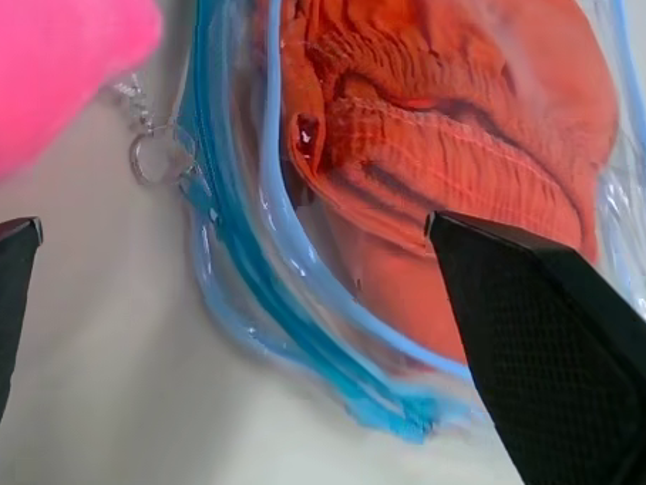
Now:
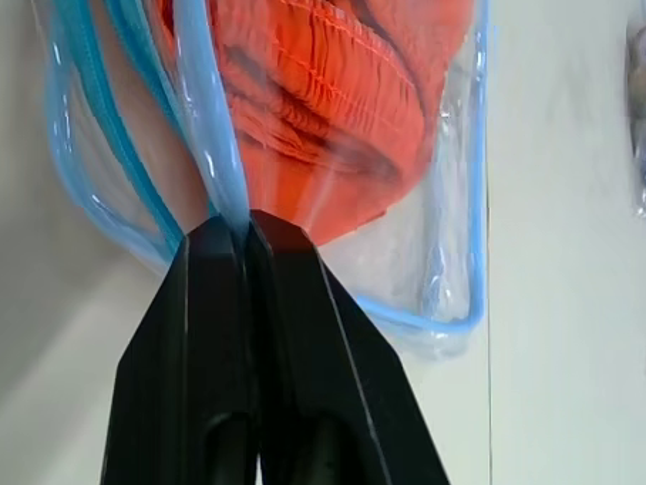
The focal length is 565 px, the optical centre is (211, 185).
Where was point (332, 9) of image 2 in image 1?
moved
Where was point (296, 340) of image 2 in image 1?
on the gripper
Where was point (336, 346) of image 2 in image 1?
on the gripper
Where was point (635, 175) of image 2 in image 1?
out of view
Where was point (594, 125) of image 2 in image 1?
out of view
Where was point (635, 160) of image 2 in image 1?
out of view
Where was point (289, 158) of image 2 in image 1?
moved
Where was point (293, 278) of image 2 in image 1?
on the gripper
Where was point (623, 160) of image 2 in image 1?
out of view
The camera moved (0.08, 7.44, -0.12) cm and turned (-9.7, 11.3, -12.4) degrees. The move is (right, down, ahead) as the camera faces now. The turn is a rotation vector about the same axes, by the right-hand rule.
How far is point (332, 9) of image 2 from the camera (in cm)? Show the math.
In image 1: it moved, so can't triangulate
Estimated depth ≈ 13.0 cm
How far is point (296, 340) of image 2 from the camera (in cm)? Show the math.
In image 1: it moves with the camera, so can't triangulate
Estimated depth ≈ 6.4 cm
